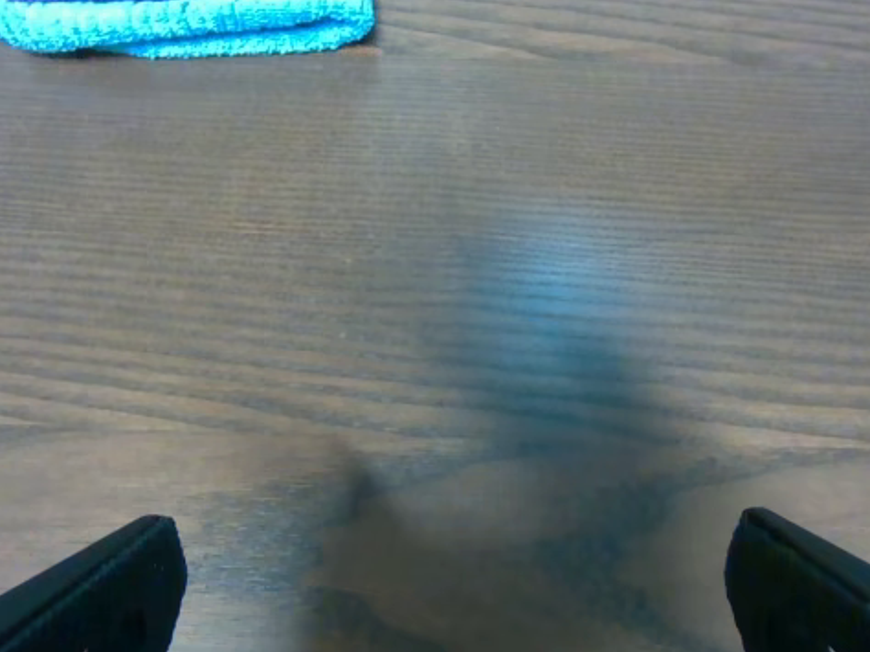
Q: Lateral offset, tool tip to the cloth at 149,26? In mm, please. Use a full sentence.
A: The side-to-side move that centers the gripper on the cloth at 149,26 is 125 mm left.
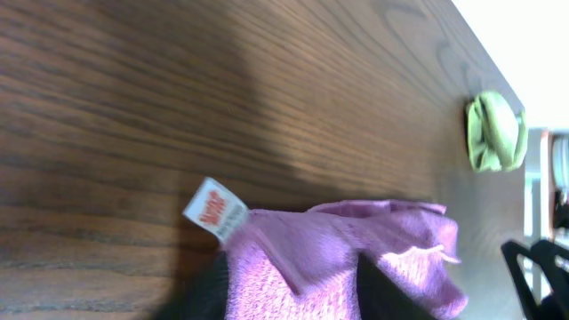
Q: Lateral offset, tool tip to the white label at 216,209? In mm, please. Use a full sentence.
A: The side-to-side move that centers the gripper on the white label at 216,209 is 35 mm left.
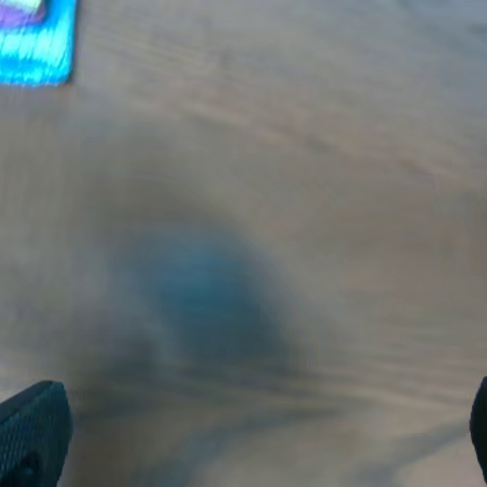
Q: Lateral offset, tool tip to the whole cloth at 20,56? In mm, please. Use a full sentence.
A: The side-to-side move that centers the gripper on the whole cloth at 20,56 is 139 mm left.
